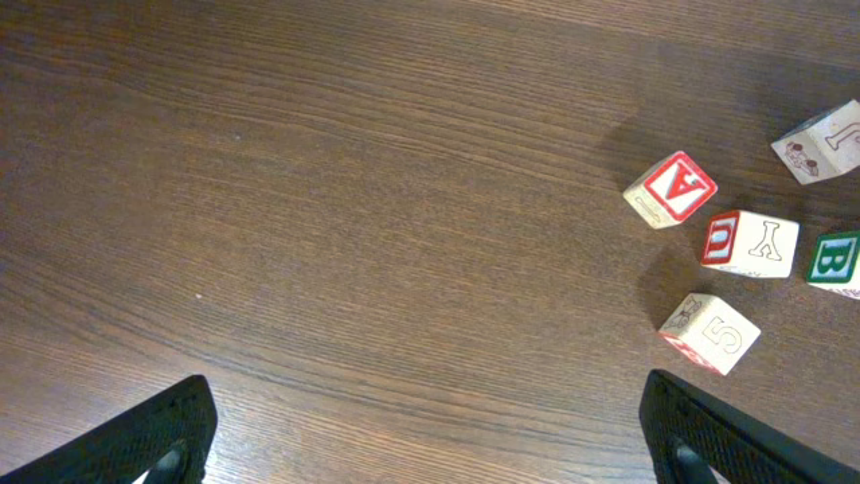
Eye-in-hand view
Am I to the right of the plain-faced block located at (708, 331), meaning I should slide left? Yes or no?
No.

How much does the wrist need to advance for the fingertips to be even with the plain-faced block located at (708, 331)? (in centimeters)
11.5

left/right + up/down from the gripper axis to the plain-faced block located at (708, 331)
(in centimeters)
14.8 right; 7.1 down

